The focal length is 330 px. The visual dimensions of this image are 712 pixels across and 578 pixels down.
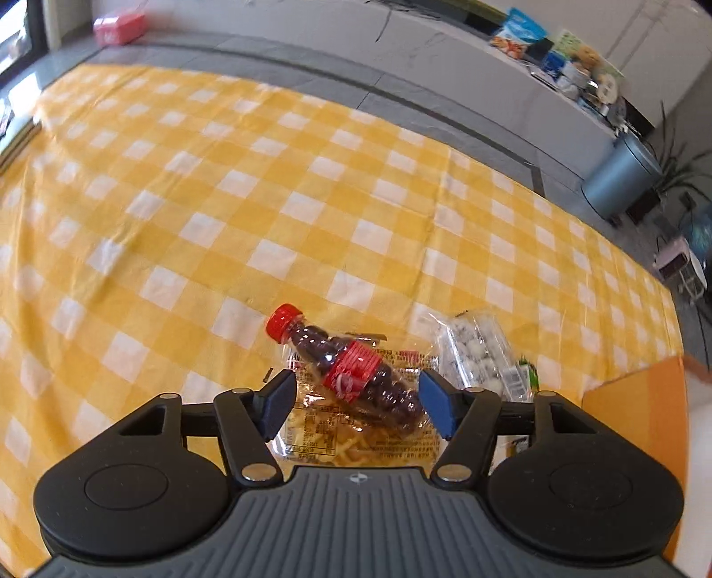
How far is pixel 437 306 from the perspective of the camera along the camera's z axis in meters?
0.25

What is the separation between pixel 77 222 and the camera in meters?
0.19

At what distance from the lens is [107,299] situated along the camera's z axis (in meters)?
0.18

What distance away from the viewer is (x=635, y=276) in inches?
14.35

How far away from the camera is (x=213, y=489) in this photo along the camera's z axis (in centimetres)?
5.2

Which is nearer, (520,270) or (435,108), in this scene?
(520,270)

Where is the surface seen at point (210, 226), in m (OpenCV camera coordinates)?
(-0.108, -0.051, 0.223)

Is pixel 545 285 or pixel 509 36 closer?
pixel 545 285

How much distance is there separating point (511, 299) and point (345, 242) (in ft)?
0.50

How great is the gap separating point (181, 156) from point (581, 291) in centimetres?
42.2

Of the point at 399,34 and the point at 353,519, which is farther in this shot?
the point at 399,34

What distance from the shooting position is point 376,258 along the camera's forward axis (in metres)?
0.25

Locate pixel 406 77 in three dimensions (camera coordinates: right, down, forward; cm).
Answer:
(20.7, -94.0, 119.5)

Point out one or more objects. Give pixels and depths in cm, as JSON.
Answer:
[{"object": "small cola bottle", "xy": [351, 366], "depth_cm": 14.5}]

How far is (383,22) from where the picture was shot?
0.99m

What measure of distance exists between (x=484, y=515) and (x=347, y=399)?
107 millimetres

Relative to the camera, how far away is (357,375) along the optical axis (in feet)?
0.47

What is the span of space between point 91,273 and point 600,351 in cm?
45.9
